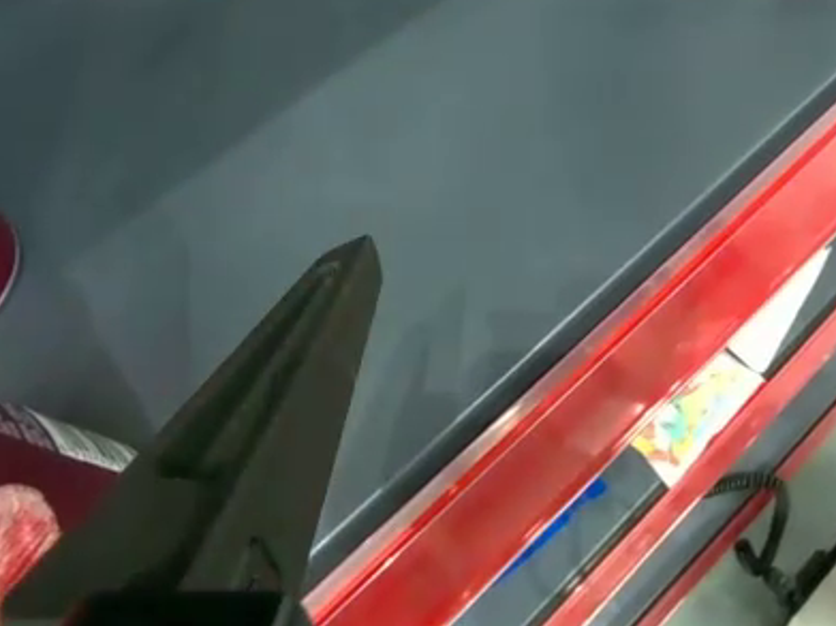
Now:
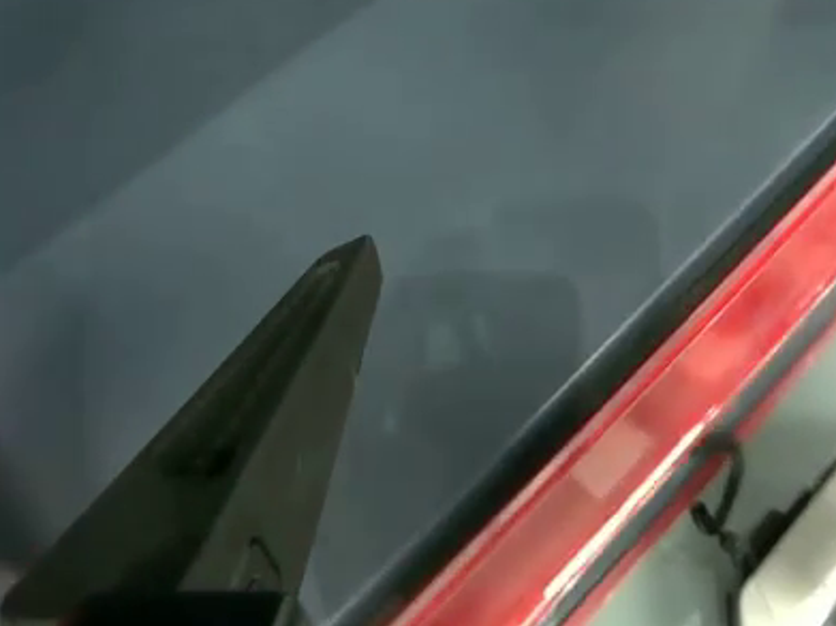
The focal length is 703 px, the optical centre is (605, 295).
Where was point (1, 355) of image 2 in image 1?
[117, 283]
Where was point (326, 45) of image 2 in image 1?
[386, 45]
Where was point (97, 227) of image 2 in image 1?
[196, 186]
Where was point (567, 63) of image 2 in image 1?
[587, 52]
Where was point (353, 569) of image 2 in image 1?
[393, 448]
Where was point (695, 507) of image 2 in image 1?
[740, 545]
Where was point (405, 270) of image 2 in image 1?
[444, 215]
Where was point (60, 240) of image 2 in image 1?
[167, 196]
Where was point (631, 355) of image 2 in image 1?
[634, 281]
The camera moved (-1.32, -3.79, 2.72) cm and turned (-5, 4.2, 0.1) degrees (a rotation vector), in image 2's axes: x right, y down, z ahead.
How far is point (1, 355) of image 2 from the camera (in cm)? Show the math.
Same point in image 1: (117, 283)
Lens distortion: small
Without the rotation = (117, 283) rotated by (5, -4.2, -0.1) degrees = (33, 220)
Shift in y = 220 - 355 = -135 px
Pixels from centre = 220 - 295 = -75 px
Depth = (focal length * move down - pixels from centre * move ahead) / shift = (703 * (-3.79) - (-75) * 2.72) / (-135) = (-2664.37 - (-204)) / (-135) = -2460.37 / (-135) = 18.2 cm
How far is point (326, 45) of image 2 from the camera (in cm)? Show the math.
Same point in image 1: (386, 45)
Lens distortion: small
Without the rotation = (386, 45) rotated by (5, -4.2, -0.1) degrees = (318, -34)
Shift in y = -34 - 45 = -79 px
Pixels from centre = -34 - 295 = -329 px
Depth = (focal length * move down - pixels from centre * move ahead) / shift = (703 * (-3.79) - (-329) * 2.72) / (-79) = (-2664.37 - (-894.88)) / (-79) = -1769.49 / (-79) = 22.4 cm
